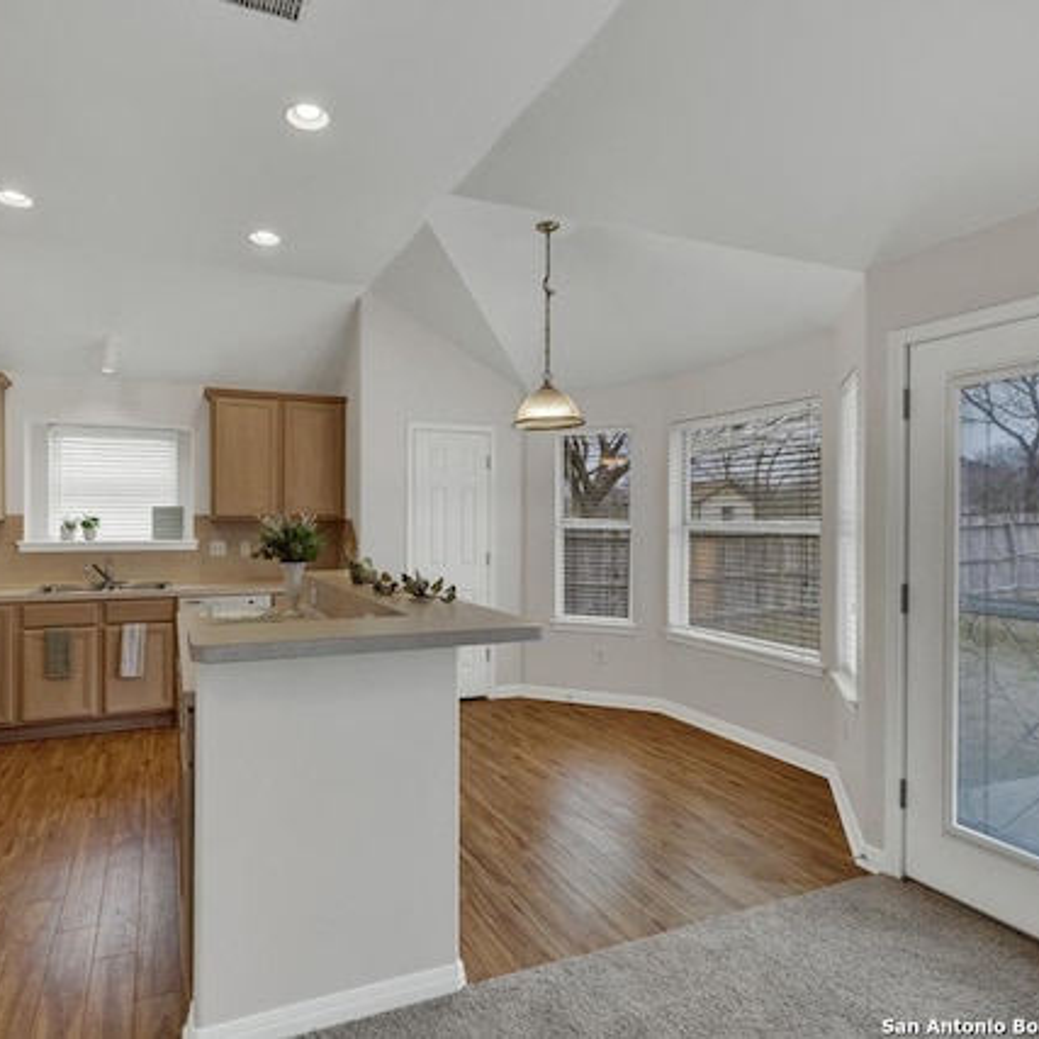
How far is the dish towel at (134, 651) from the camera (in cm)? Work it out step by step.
Edge pixels: (134, 623), (130, 679)
Physical span ~ 37.1 cm
Apparent span = sqrt((134 - 130)**2 + (679 - 623)**2) = 56 px
Focal length ~ 680 px
Depth = focal length * physical span / apparent span = 680 * 37.1 / 56 = 450.5 cm
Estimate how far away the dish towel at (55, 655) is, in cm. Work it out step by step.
Edge pixels: (57, 629), (58, 681)
Physical span ~ 33.5 cm
Apparent span = sqrt((58 - 57)**2 + (681 - 629)**2) = 52 px
Depth = focal length * physical span / apparent span = 680 * 33.5 / 52 = 438.1 cm
